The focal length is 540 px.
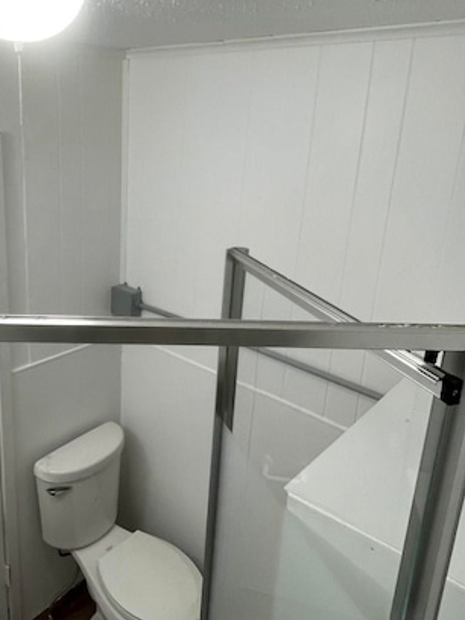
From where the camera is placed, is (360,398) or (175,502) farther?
(175,502)

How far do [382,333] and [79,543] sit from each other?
168 centimetres

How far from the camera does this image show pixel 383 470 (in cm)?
103

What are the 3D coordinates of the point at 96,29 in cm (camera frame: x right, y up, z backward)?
(-35, 72, -128)

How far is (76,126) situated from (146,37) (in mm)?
398

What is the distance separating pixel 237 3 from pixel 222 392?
0.84 meters

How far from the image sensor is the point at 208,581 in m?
1.49

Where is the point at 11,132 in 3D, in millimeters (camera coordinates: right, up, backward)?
(-673, 541, -1509)

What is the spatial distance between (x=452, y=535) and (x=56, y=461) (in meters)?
1.43

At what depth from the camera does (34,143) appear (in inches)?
62.1

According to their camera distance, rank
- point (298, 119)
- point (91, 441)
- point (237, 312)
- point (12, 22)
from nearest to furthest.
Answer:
point (12, 22) < point (237, 312) < point (298, 119) < point (91, 441)

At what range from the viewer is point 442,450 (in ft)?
2.58

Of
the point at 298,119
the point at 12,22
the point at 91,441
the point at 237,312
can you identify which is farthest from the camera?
the point at 91,441

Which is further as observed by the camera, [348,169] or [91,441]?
[91,441]

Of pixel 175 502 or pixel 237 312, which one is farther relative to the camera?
pixel 175 502

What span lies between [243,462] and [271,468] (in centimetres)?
21

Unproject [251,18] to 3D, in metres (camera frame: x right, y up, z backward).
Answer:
(0.04, 0.66, -1.18)

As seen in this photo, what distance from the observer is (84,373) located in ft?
6.50

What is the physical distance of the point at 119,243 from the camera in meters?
1.99

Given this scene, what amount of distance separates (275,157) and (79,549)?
5.01 ft

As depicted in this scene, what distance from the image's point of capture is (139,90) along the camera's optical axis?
1784 millimetres

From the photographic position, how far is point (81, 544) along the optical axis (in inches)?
77.9

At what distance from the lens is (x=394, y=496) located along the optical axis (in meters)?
0.98
